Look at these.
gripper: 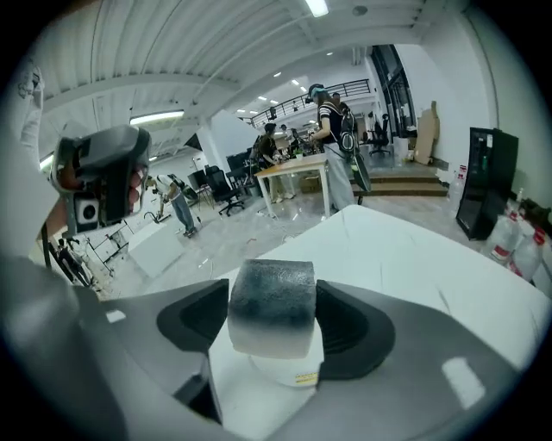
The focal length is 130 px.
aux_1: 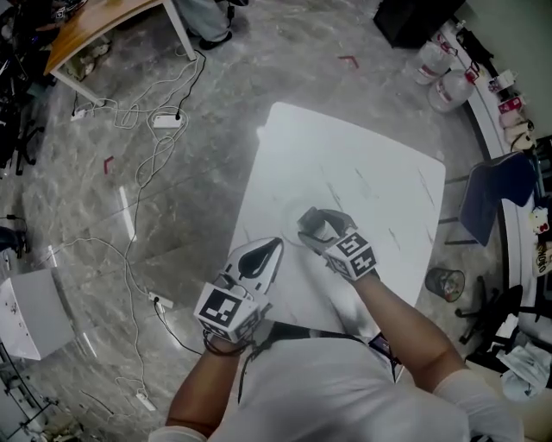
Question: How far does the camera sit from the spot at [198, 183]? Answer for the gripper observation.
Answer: 12.0 ft

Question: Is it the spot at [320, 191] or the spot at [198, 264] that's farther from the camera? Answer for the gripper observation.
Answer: the spot at [320, 191]

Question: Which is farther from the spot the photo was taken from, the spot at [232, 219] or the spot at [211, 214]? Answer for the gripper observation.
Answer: the spot at [211, 214]

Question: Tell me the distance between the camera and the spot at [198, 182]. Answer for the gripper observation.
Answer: 12.0 ft

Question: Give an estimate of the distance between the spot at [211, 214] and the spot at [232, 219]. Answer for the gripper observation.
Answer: 3.8 ft

